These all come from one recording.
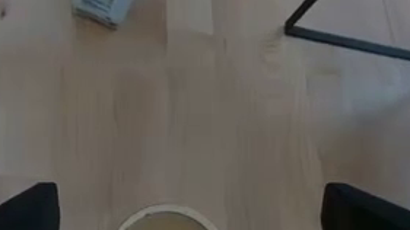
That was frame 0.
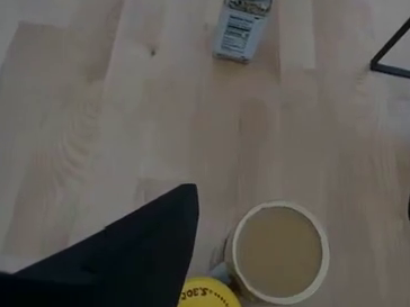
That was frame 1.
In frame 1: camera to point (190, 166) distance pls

Approximately 33.7 centimetres

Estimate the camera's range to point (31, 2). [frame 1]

Approximately 38.5 centimetres

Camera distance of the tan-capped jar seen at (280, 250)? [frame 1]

Approximately 21.1 centimetres

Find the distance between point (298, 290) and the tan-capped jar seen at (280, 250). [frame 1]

Approximately 2.4 centimetres

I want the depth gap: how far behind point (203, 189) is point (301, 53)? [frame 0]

Approximately 10.1 centimetres

